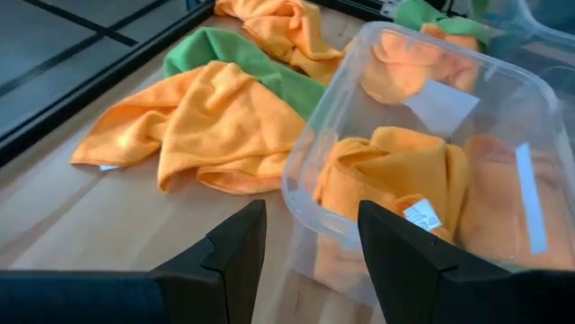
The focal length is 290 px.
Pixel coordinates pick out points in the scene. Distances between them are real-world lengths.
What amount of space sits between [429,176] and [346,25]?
428 millimetres

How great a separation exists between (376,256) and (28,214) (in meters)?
0.341

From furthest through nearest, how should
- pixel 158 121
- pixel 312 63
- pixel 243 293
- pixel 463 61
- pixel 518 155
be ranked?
pixel 312 63, pixel 158 121, pixel 463 61, pixel 518 155, pixel 243 293

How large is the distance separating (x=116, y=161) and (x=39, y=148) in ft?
0.309

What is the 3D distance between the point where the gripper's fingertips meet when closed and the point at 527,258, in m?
0.185

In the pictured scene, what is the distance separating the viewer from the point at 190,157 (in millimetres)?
313

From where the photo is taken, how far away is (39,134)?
33.1 cm

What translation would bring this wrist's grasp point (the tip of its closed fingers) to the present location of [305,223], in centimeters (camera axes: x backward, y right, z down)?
(-5.0, -0.2, 1.3)

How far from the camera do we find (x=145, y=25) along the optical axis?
1.946 meters

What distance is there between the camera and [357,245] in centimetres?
15.4

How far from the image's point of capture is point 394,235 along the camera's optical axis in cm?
7.7

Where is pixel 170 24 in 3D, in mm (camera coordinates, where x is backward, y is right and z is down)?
(-476, -196, -230)

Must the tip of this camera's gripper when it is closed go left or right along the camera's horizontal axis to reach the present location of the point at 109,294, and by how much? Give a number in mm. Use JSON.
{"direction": "left", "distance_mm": 32}

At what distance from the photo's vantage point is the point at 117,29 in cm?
187.1

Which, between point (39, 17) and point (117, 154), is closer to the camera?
point (117, 154)

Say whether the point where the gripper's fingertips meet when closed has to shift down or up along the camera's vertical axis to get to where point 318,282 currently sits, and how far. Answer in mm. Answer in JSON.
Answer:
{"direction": "down", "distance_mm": 95}

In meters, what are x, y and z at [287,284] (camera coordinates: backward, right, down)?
(-0.277, -0.002, 0.115)

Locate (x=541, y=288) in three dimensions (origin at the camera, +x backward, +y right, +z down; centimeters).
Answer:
(-3.9, 3.4, 1.7)

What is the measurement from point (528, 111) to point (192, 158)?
0.335m

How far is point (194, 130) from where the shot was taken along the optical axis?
1.101 ft

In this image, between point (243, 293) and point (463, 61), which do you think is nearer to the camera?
point (243, 293)

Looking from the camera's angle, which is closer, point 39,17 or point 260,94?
point 260,94

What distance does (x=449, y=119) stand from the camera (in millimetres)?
337

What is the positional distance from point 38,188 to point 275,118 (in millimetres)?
262

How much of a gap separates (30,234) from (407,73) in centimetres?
41.5

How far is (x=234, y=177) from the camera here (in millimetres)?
322

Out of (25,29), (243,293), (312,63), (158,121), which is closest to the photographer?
(243,293)
